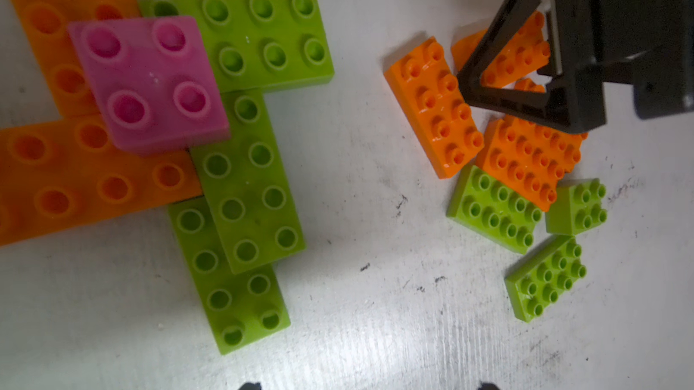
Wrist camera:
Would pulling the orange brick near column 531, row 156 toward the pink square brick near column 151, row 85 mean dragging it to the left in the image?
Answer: yes
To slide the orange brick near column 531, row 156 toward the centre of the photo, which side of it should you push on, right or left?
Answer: right
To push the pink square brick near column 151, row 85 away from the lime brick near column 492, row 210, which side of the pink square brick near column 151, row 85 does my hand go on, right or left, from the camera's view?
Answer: right
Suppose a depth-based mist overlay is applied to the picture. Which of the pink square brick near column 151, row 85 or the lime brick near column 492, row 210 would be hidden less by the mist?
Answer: the pink square brick
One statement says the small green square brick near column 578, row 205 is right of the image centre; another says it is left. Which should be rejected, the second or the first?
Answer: the second
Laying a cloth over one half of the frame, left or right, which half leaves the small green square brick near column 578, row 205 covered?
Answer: right
